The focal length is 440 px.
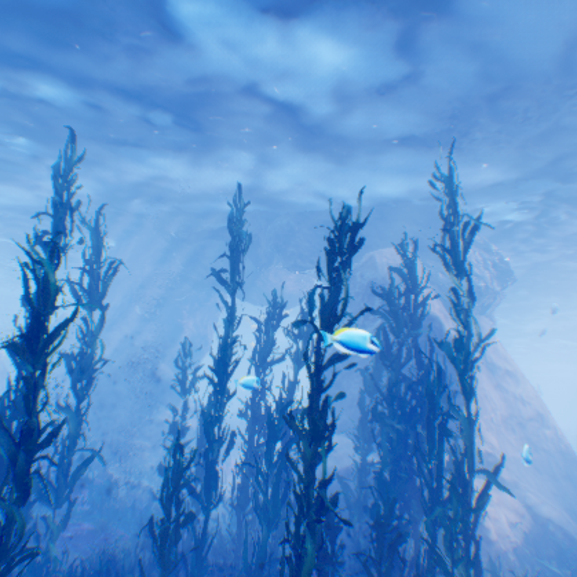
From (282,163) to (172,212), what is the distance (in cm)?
812

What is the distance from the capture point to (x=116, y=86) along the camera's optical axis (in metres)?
12.7

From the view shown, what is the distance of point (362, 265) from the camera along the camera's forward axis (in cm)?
1626

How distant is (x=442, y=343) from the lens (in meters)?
7.28

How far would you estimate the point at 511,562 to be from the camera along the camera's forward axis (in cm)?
1095

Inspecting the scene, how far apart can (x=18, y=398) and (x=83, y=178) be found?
14.8m

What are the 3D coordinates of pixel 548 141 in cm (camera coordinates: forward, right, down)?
(1388, 787, -453)

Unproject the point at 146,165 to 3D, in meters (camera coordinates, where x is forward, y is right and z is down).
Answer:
(17.39, -5.81, -5.02)

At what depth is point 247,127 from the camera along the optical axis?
46.8ft

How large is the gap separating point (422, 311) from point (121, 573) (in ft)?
25.0

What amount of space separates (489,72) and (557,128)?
3.52 meters

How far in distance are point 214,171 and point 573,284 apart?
75.2 ft

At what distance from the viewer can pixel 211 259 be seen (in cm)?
2402

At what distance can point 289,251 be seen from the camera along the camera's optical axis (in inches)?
795

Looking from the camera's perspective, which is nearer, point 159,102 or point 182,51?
point 182,51

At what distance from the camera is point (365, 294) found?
16022 millimetres

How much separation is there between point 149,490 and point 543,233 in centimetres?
2006

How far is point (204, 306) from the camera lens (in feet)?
91.6

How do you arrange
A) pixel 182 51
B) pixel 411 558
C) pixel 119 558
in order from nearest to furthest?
pixel 411 558 → pixel 119 558 → pixel 182 51

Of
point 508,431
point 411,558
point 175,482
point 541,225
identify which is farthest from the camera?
point 541,225

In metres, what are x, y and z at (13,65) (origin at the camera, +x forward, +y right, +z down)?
(12.06, -8.03, -6.52)

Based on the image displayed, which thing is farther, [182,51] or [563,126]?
[563,126]

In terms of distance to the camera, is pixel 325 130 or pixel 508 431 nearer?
pixel 325 130
